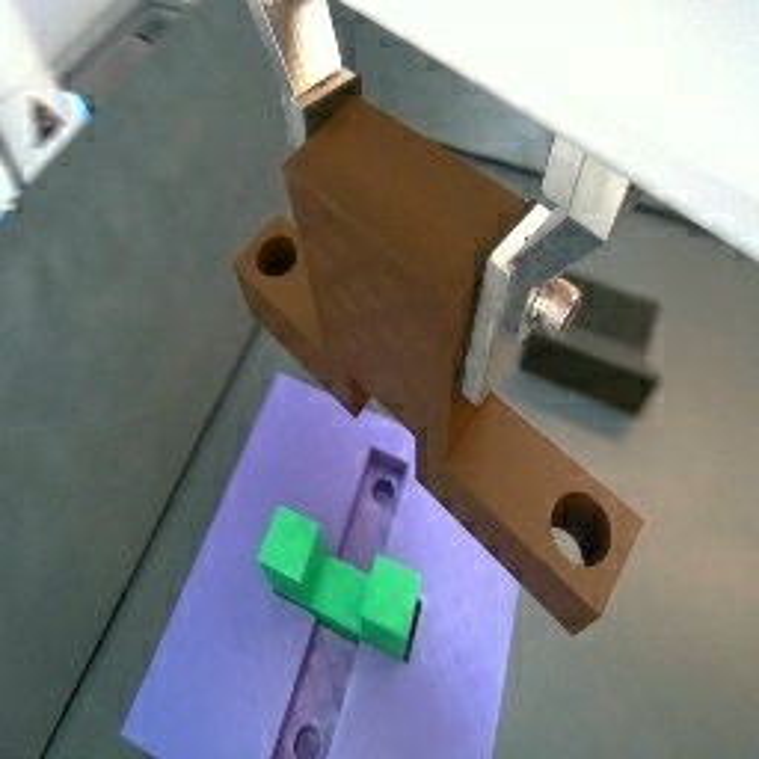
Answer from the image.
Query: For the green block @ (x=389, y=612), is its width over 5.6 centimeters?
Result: Nope
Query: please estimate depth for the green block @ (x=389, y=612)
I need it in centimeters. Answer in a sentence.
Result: It's roughly 27.9 centimeters from the lens.
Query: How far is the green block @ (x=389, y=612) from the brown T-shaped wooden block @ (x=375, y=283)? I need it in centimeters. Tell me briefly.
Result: Approximately 18.8 centimeters.
